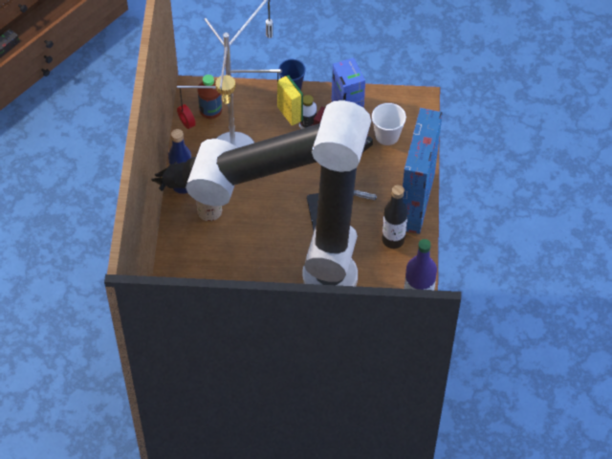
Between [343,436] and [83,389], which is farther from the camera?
[83,389]

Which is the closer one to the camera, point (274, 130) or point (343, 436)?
point (343, 436)

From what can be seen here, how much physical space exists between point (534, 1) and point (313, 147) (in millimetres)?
2512

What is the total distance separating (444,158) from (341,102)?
6.311ft

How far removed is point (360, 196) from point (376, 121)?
0.230 meters

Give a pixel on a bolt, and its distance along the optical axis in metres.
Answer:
(226, 87), 3.747 metres

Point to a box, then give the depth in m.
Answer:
[421,167], 3.889 m

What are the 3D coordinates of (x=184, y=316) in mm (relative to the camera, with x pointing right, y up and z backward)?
(-273, -196, -3475)

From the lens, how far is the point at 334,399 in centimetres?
377.7

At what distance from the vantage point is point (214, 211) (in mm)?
4097

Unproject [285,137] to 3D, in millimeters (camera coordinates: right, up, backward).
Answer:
(-47, 210, -3545)

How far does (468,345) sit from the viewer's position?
16.312 ft

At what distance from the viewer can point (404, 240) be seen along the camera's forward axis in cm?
408.4

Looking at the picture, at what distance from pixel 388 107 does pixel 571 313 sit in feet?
3.876

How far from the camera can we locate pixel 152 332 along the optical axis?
3543mm

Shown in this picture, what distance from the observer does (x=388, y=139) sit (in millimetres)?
4235

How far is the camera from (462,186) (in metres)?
5.305

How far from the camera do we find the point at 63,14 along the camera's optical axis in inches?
209.54

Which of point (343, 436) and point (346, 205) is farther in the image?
point (343, 436)
